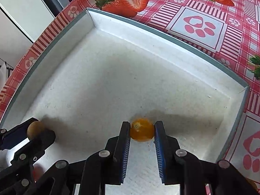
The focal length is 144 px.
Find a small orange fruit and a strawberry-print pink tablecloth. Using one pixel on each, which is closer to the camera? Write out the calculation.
Small orange fruit: at (142, 129), depth ≈ 11.1 cm
Strawberry-print pink tablecloth: at (215, 8), depth ≈ 18.6 cm
Depths: 11.1 < 18.6
Closer: small orange fruit
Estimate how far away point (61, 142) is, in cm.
13.2
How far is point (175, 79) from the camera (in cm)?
14.4
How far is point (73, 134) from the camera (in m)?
0.134
